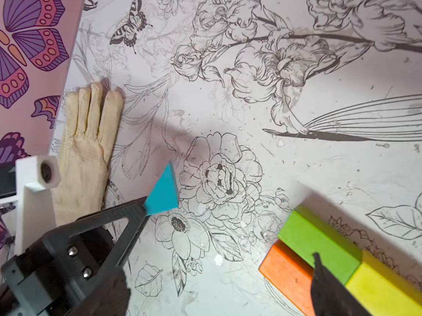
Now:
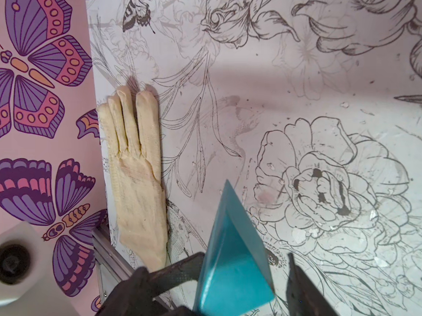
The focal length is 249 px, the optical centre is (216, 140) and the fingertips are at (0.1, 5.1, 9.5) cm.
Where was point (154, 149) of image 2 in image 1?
[110, 137]
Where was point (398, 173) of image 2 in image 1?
[258, 169]
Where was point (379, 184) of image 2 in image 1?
[249, 175]
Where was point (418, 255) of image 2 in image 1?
[261, 218]
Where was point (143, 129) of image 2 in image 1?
[105, 119]
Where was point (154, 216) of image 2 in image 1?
[93, 192]
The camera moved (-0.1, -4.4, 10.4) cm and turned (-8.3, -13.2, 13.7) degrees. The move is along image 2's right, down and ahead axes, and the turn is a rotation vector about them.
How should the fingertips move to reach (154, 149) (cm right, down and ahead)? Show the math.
In image 1: (110, 137)
Lens distortion: small
Without the rotation = (110, 137) rotated by (8.3, 13.2, -13.7) degrees = (170, 119)
Parallax in y = 119 − 149 = -30 px
Pixels from centre = 119 − 140 = -21 px
Depth = (focal length × move down − pixels from centre × move ahead) / parallax = (249 × (-4.4) − (-21) × 10.4) / (-30) = (-1095.6 − (-218.4)) / (-30) = -877.2 / (-30) = 29.2 cm
Right of the camera = (x − centre x) × depth / focal length = (154 − 216) × 29.2 / 249 = -7.3 cm
Down from the camera = (y − centre y) × depth / focal length = (149 − 140) × 29.2 / 249 = 1.1 cm
Offset = (right, down, depth) − fingertips = (-7.3, 1.1, 29.2) − (0.1, 5.1, 9.5) = (-7.4, -4.0, 19.7) cm
Between the fingers? no
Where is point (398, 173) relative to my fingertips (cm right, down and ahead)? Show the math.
In image 1: (258, 169)
Lens distortion: small
Without the rotation = (258, 169) rotated by (8.3, 13.2, -13.7) degrees = (322, 115)
Parallax in x = 322 − 398 = -76 px
Pixels from centre = 322 − 216 = 106 px
Depth = (focal length × move right − pixels from centre × move ahead) / parallax = (249 × (-0.1) − 106 × 10.4) / (-76) = (-24.9 − 1102.4) / (-76) = -1127.3 / (-76) = 14.8 cm
Right of the camera ≈ 10.9 cm
Down from the camera ≈ 1.8 cm
Offset = (right, down, depth) − fingertips = (10.9, 1.8, 14.8) − (0.1, 5.1, 9.5) = (10.8, -3.3, 5.3) cm
Between the fingers? no
